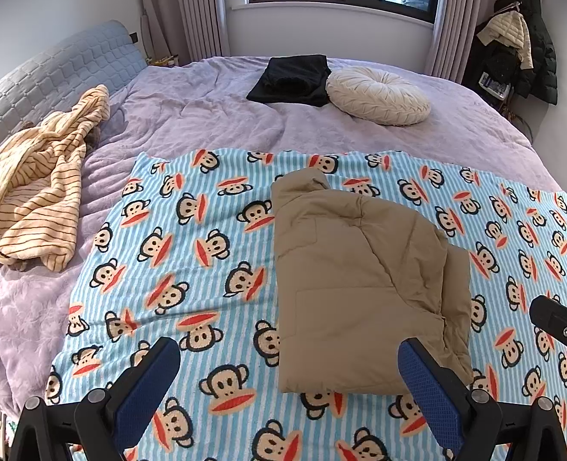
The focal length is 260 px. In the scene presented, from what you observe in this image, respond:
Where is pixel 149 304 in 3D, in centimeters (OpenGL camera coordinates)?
(-24.1, -12.5, -41.6)

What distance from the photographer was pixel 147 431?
27.8cm

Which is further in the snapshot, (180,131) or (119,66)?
(119,66)

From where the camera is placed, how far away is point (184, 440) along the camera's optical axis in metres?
0.27

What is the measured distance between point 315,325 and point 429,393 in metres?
0.24

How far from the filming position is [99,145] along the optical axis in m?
0.69

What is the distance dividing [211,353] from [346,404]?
22.0 cm

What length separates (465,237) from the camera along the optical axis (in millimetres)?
487

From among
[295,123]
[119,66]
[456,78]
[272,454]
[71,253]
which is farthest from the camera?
[456,78]

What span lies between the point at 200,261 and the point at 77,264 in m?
0.31

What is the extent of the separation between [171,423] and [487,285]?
0.63 meters

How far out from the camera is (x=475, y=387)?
0.29 meters

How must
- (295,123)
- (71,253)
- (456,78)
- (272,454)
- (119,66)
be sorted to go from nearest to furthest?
(272,454) < (71,253) < (295,123) < (119,66) < (456,78)

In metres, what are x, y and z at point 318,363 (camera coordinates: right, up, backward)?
(0.041, -0.152, -0.277)

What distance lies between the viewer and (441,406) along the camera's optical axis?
0.203 ft

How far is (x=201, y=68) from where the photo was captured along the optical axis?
3.754 feet

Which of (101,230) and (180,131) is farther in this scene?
(180,131)

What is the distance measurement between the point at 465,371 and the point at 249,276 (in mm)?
376

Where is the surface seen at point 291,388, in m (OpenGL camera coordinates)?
(0.009, -0.193, -0.284)

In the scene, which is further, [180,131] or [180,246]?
[180,131]

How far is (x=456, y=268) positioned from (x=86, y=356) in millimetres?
655

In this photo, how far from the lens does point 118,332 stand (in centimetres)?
38.7

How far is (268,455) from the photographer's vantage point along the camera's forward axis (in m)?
0.27
